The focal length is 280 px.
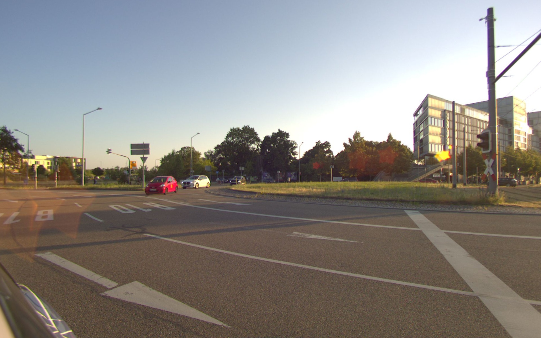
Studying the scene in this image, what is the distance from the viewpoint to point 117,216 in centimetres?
1015

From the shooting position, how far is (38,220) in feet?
31.4

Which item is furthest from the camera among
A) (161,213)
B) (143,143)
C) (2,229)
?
(143,143)

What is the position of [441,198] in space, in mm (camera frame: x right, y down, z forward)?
(8263, 1382, 13277)

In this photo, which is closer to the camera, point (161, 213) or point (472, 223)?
point (472, 223)

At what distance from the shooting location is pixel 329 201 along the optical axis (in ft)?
46.7

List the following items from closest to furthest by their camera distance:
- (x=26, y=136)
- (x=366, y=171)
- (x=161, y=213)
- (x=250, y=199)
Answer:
(x=161, y=213) → (x=250, y=199) → (x=26, y=136) → (x=366, y=171)

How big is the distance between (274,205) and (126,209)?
6.46 metres

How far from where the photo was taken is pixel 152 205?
14.0 metres

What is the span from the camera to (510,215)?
968 centimetres

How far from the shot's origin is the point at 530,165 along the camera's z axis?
6790 cm

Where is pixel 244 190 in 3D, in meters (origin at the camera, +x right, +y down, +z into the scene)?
(-1.87, 1.83, 23.87)

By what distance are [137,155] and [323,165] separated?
50.3m

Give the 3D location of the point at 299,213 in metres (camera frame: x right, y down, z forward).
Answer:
(1.22, 1.63, 10.35)

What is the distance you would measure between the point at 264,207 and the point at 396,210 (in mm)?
5336

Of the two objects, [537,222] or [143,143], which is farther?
[143,143]

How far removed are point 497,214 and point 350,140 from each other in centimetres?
6432

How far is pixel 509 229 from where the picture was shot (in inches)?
279

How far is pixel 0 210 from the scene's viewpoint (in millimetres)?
12766

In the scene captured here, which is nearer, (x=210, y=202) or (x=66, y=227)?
(x=66, y=227)

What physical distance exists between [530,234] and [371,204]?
5922 mm

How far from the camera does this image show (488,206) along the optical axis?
11.4 metres

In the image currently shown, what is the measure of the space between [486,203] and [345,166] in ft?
194
